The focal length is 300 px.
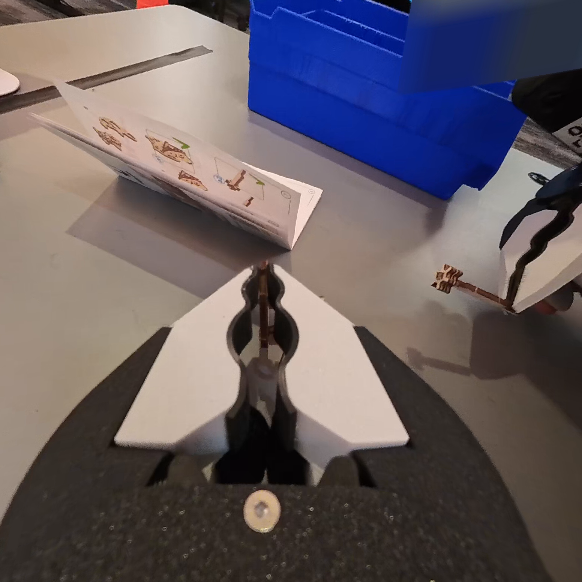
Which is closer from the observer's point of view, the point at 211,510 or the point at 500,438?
the point at 211,510

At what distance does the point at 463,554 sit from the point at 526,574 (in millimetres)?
11

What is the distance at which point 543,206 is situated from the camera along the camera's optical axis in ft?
0.803

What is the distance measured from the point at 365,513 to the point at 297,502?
11 millimetres

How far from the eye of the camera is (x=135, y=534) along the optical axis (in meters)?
0.044

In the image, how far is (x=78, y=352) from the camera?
0.158 metres

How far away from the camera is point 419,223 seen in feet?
1.053

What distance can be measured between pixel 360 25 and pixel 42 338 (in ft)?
1.751

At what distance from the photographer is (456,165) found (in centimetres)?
32.8

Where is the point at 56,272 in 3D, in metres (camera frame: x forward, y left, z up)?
(0.183, 0.153, 0.012)

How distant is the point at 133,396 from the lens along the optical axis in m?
0.070

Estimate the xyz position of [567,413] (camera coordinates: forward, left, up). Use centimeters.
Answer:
(22.1, -18.7, -8.5)

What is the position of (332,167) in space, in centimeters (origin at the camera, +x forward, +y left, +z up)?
(34.8, -4.3, 13.7)

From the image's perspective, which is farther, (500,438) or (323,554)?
(500,438)

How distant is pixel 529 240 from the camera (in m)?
0.219

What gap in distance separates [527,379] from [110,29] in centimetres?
65.7

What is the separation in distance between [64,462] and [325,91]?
0.377 metres

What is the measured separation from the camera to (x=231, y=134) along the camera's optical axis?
33.9 cm

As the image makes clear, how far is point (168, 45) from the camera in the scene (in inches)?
17.74

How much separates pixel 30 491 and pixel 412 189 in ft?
1.276
